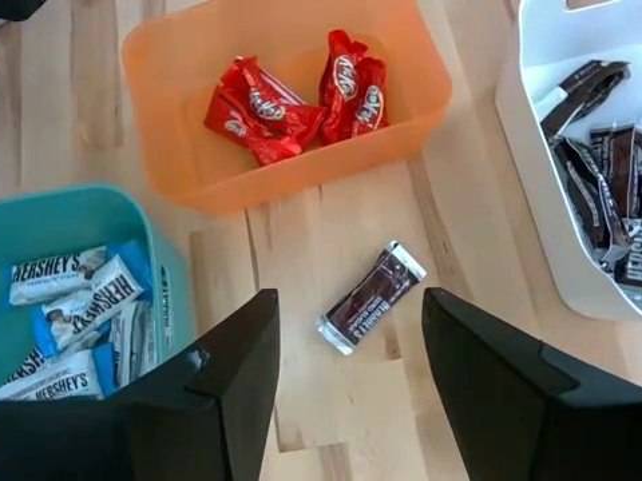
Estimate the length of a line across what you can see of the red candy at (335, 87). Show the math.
Actual size ≈ 2.9 cm
Edges: (319, 85), (359, 91)
Size in the image = √((359 - 319)² + (91 - 85)²) = 40 px
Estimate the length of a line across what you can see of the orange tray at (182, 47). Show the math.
Actual size ≈ 18.5 cm
Edges: (141, 132), (430, 40)
Size in the image = √((430 - 141)² + (132 - 40)²) = 303 px
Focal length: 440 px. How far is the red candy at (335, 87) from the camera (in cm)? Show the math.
Distance from the camera = focal length · actual size / size in the image = 440 · 2.9 / 40 = 31.9 cm
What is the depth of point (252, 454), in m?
0.08
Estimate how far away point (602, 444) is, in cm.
5.2
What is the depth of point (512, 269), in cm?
28.0
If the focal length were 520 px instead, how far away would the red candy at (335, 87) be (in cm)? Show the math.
Distance from the camera = focal length · actual size / size in the image = 520 · 2.9 / 40 = 37.7 cm
